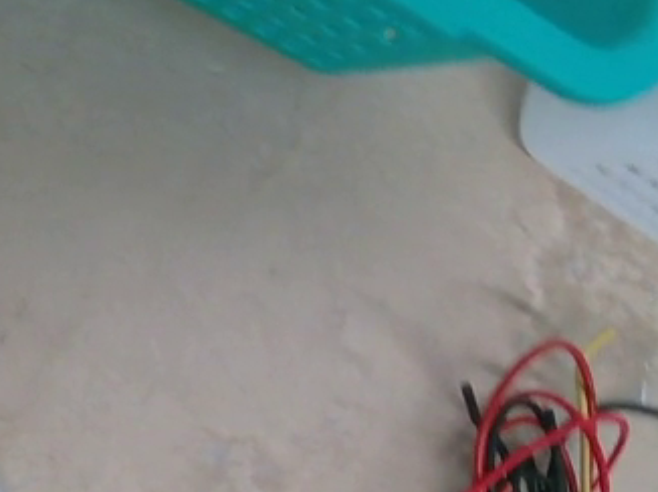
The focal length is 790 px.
<question>Distance from the spot at pixel (x=424, y=107) to the spot at pixel (x=545, y=115)? Use centimetres.</question>
<answer>4</answer>
<question>If you stretched a string from the spot at pixel (x=628, y=182) straight to the spot at pixel (x=35, y=426), how long would it be? Use centimetres.</question>
<answer>21</answer>
<question>Does the spot at pixel (x=424, y=107) fall at a range of less than 50 centimetres from the camera? Yes or no?</question>
<answer>Yes</answer>
<question>When you look at this picture and think about how far things are from the camera, which would you say is nearer, the spot at pixel (x=35, y=426) or the spot at pixel (x=545, y=115)?</question>
<answer>spot at pixel (x=35, y=426)</answer>
<question>Quick one: depth of the spot at pixel (x=626, y=138)? Use centimetres.</question>
<answer>26</answer>
